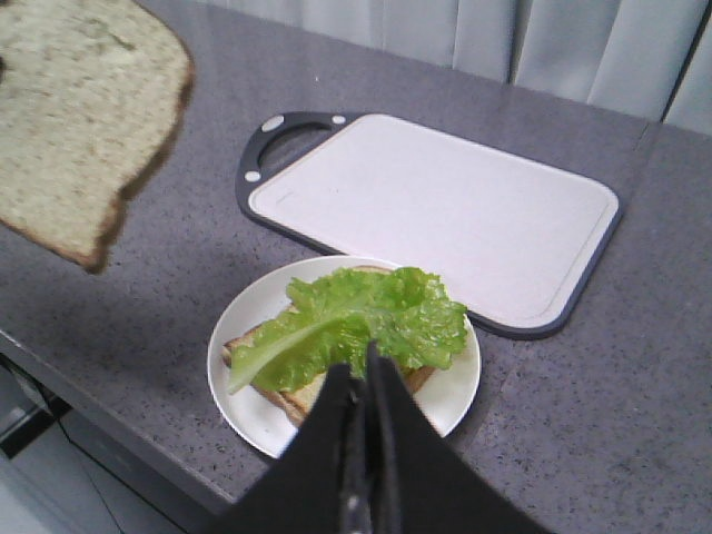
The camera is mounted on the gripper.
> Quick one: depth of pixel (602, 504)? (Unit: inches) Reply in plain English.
Along the camera's viewing axis, pixel (602, 504) is 12.4 inches out.
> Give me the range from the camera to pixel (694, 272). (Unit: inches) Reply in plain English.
In this image, the depth of pixel (694, 272) is roughly 18.6 inches.
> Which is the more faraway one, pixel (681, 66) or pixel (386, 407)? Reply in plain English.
Given pixel (681, 66) and pixel (386, 407), the farther one from the lens is pixel (681, 66).
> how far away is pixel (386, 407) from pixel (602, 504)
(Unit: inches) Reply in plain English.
The distance separating pixel (602, 504) and pixel (386, 407) is roughly 11.3 inches.
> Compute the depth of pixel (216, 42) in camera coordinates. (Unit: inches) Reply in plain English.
The range from the camera to pixel (216, 42) is 33.6 inches.
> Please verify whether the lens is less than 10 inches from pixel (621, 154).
No
